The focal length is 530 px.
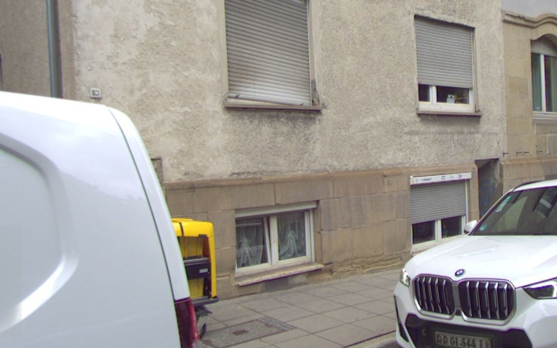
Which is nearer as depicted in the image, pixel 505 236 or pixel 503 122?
pixel 505 236

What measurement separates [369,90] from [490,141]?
3544 mm

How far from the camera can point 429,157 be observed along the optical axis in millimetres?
9296

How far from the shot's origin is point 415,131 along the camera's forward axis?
9096mm

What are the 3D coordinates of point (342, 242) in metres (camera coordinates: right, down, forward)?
(1.03, 1.01, 7.99)

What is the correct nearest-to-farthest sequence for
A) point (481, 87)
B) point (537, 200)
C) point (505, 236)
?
1. point (505, 236)
2. point (537, 200)
3. point (481, 87)

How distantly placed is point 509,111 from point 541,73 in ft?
7.79

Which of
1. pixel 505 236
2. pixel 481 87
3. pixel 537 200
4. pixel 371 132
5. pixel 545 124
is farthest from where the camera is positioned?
pixel 545 124

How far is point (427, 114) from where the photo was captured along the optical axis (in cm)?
928

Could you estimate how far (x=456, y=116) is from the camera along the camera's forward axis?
9765 millimetres

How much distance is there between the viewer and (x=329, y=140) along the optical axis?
796 cm

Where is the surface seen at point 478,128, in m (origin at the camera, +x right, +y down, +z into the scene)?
(4.01, -0.87, 10.18)

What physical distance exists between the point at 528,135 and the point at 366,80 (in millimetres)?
5110

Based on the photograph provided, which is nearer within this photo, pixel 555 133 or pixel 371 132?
pixel 371 132

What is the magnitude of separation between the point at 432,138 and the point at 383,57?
177 centimetres

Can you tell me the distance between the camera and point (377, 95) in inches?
338

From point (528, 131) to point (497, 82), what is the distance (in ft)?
5.15

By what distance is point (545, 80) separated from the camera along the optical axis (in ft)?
40.4

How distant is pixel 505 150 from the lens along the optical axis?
10.8 metres

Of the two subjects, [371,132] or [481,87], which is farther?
[481,87]

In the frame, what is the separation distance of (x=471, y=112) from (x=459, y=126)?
486 millimetres

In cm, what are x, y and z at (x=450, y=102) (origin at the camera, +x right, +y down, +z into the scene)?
(335, -133, 992)

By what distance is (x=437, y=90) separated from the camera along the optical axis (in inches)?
382
